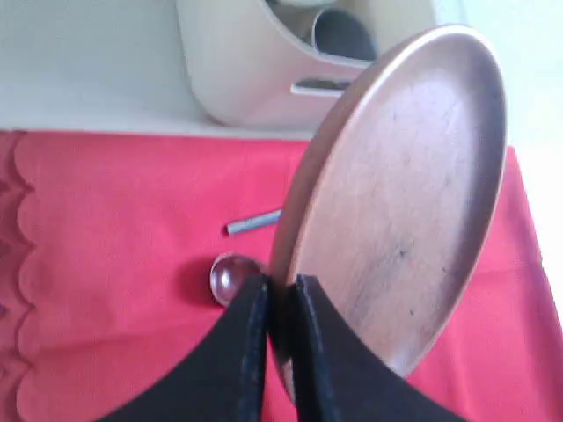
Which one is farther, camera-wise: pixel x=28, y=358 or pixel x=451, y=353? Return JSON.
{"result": "pixel x=451, y=353"}
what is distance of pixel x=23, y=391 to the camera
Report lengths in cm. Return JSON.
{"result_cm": 27.5}
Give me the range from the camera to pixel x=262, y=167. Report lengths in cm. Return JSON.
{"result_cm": 40.9}
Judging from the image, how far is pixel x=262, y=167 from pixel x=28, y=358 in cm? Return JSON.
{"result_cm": 23.3}
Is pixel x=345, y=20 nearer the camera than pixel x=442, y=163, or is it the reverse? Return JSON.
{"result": "pixel x=442, y=163"}
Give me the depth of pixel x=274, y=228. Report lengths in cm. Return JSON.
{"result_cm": 39.8}
